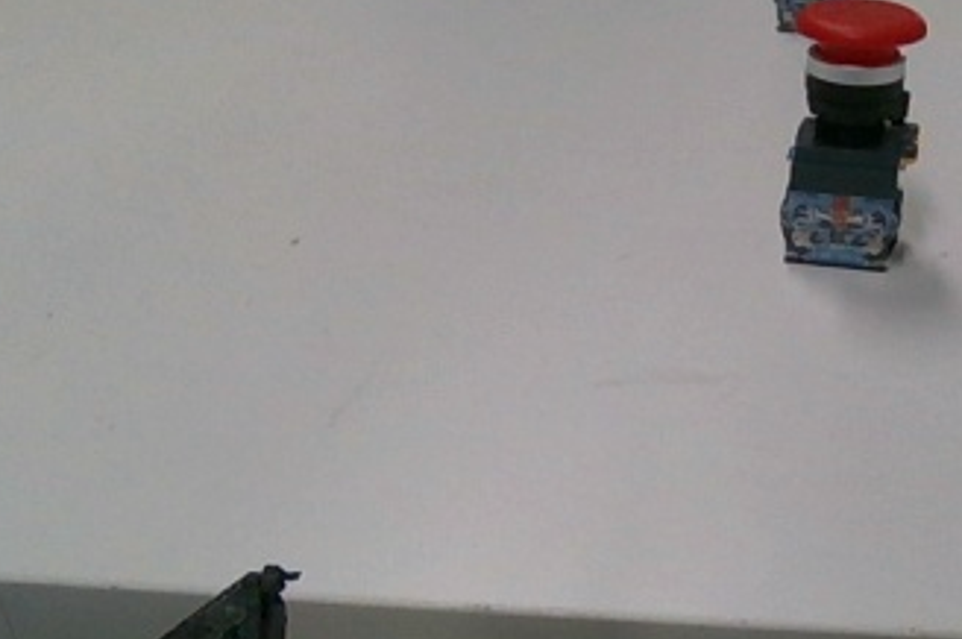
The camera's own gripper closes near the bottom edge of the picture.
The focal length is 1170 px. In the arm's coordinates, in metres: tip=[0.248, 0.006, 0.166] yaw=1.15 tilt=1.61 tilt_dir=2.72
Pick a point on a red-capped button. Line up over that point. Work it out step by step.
Red-capped button: at (854, 142)
Going straight down, the gripper lands: below the image
Offset right in the image ≈ 0.048 m
Offset up in the image ≈ 0.265 m
Image right, in the arm's axes = (cos(yaw), sin(yaw)) = (cos(1.15), sin(1.15)) = (0.408, 0.913)
Image up, in the arm's axes = (-sin(yaw), cos(yaw)) = (-0.913, 0.408)
Move = offset right × image right + offset up × image up = 0.048 × (0.408, 0.913) + 0.265 × (-0.913, 0.408) = (-0.222, 0.152) m
Target = tip + move = (0.248, 0.006) + (-0.222, 0.152) = (0.026, 0.158) m
Length of the move = √((-0.222)² + 0.152²) = 0.269 m
Already lined up (within 0.02 m)? 0.269 ≥ 0.02, so no
